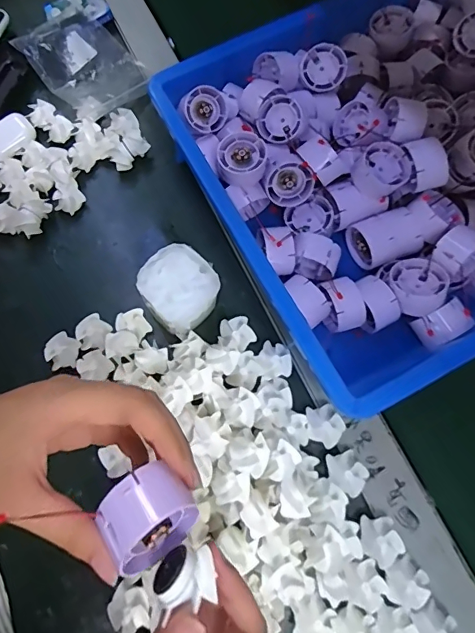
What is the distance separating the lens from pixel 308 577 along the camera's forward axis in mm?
401

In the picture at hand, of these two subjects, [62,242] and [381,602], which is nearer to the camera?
[381,602]

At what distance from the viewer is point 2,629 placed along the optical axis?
0.415 metres

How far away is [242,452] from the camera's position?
0.367m

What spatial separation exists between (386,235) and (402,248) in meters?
0.019

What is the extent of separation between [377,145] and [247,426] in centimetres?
28.1

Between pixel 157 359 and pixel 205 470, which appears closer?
pixel 205 470

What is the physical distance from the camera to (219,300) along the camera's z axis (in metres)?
0.458

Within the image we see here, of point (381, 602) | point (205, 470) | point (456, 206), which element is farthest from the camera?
point (456, 206)

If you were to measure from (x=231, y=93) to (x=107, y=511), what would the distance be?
0.400 m

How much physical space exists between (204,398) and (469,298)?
10.62 inches

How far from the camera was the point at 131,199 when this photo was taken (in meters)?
0.469

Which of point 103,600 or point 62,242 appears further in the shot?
point 62,242

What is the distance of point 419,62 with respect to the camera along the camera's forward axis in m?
0.477

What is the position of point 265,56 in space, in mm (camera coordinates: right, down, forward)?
(31, -282, 451)

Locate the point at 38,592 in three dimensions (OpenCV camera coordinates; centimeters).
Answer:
(-16.7, 22.1, 39.9)

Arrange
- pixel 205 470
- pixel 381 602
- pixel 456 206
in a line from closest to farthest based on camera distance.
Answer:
pixel 205 470, pixel 381 602, pixel 456 206

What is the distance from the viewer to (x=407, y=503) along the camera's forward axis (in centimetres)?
43.7

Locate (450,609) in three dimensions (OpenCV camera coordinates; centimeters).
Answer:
(15.9, 21.9, 42.1)

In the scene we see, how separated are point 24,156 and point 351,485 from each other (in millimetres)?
453

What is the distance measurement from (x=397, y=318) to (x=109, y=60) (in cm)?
43.6

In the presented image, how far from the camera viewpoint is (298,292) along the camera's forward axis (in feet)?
1.390

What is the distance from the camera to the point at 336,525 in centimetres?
40.4
